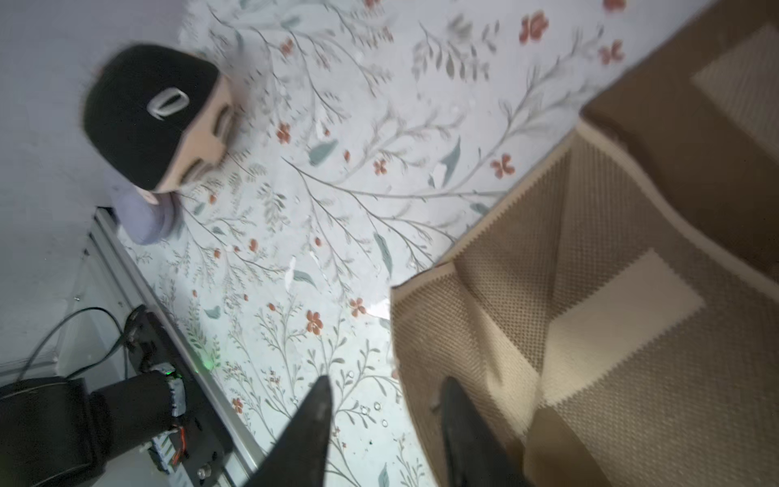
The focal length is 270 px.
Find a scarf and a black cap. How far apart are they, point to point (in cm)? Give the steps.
Scarf: pixel (589, 316), depth ≈ 14.3 cm
Black cap: pixel (143, 114), depth ≈ 21.1 cm
Gap across the image ≈ 32.2 cm
Depth gap = 21.1 − 14.3 = 6.8 cm
Total distance = √(gap across the image² + depth gap²) = √(32.2² + 6.8²) = 32.9 cm
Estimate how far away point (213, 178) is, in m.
0.300
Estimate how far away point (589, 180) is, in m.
0.149
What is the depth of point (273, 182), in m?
0.260
